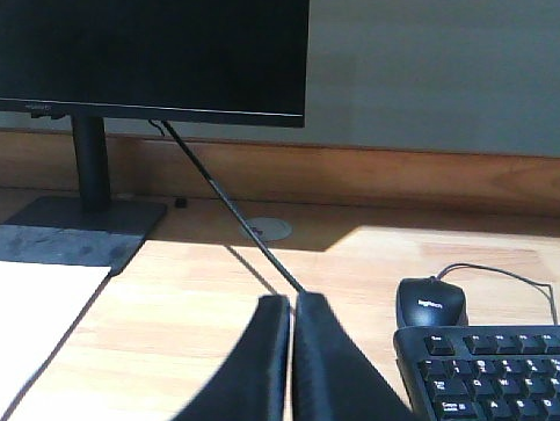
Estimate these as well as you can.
- In terms of depth, which comes first from the camera: the spot at pixel (x=22, y=408) or the spot at pixel (x=239, y=281)?
= spot at pixel (x=22, y=408)
- What's the depth to the spot at pixel (x=65, y=8)? [millimeters] Leave out the unit.
= 560
- Quick one: depth of the spot at pixel (x=97, y=248)? [millimeters] Leave out the unit.
= 618
- quick check: the spot at pixel (x=538, y=303) or the spot at pixel (x=281, y=305) closer to cam?
= spot at pixel (x=281, y=305)
- So how far away from us is the spot at pixel (x=196, y=13) in this picture? [millimeters] Leave out the unit.
= 547
